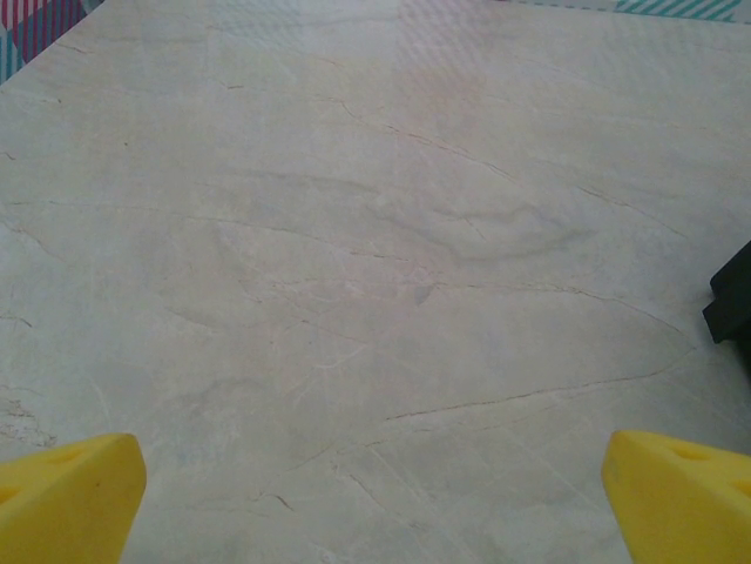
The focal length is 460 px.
Prompt: What is the remaining forward travel for the fingers to reach the black bin at 733,300, in m?
Response: 0.076 metres.

Prompt: Estimate the left/right move needed to align the gripper with the black bin at 733,300. Report lengths in m.
Response: 0.130 metres right.

